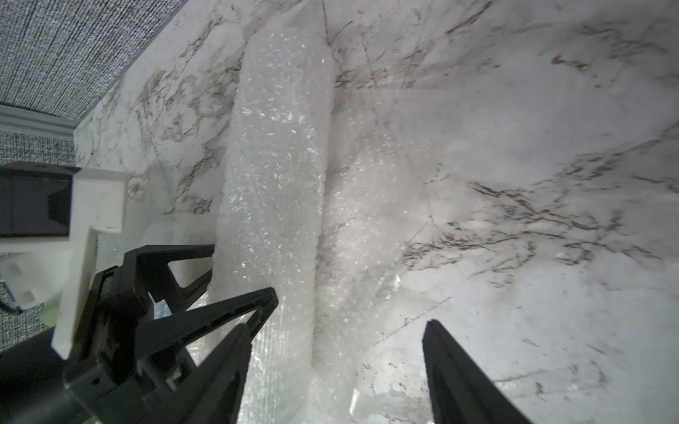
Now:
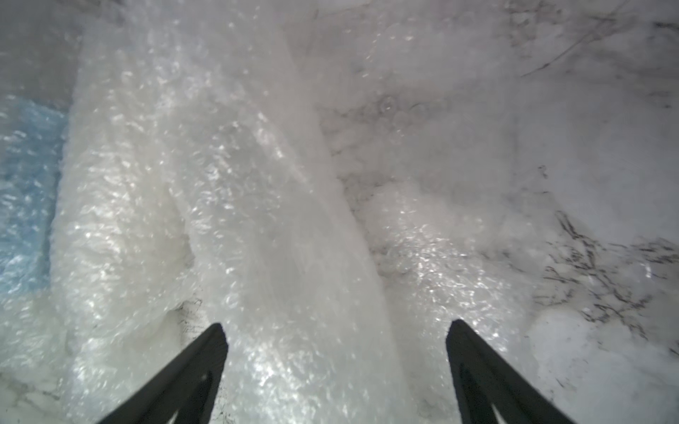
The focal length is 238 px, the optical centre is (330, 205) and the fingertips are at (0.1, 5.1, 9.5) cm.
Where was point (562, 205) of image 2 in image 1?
[469, 177]
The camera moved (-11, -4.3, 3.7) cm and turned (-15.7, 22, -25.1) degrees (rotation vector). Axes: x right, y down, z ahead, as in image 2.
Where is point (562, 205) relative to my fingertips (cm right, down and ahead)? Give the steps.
Same point in image 1: (469, 177)
Lens distortion: small
Without the rotation = (469, 177) rotated by (15.7, -22, 25.1) degrees = (382, 156)
Disparity in x = 382 - 562 = -180 px
Pixels from centre = 382 - 330 = 52 px
Depth = (focal length * move right - pixels from centre * move ahead) / disparity = (238 * (-11) - 52 * 3.7) / (-180) = (-2618 - 192.4) / (-180) = -2810.4 / (-180) = 15.6 cm
Right of the camera = (x - centre x) * depth / focal length = (562 - 330) * 15.6 / 238 = 15.2 cm
Down from the camera = (y - centre y) * depth / focal length = (205 - 205) * 15.6 / 238 = 0.0 cm
From the fingertips = (right, down, depth) - fingertips = (15.2, 0.0, 15.6) - (0.1, 5.1, 9.5) = (15.1, -5.1, 6.1) cm
Between the fingers? no
